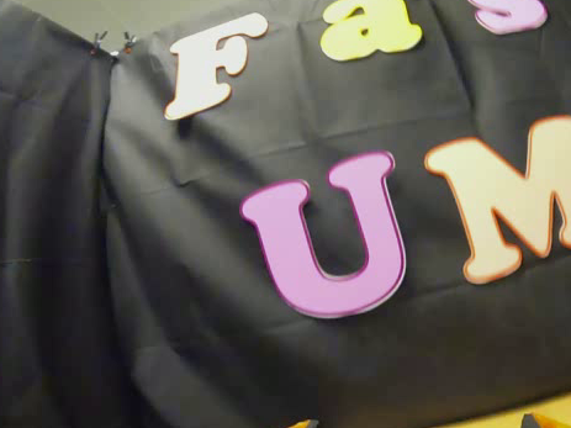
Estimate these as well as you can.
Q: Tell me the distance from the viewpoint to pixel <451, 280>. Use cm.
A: 66.3 centimeters
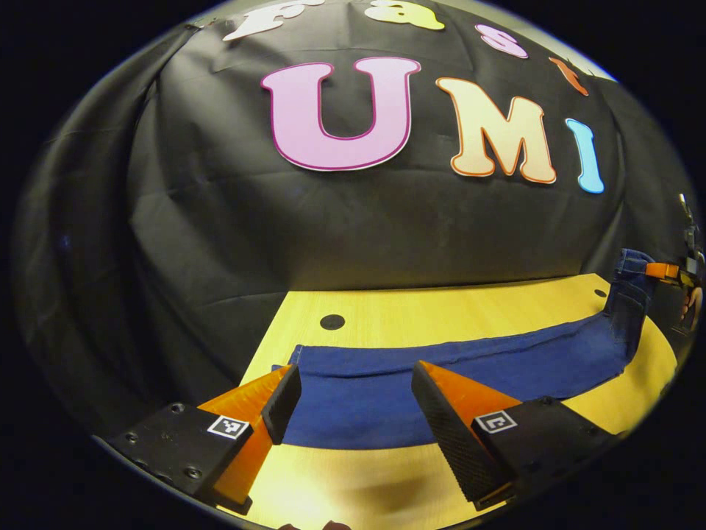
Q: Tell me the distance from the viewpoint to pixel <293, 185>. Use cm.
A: 44.3 centimeters
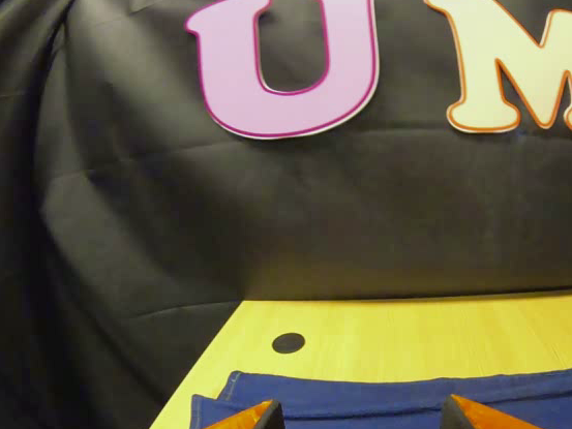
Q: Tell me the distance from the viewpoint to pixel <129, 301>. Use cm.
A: 66.3 centimeters
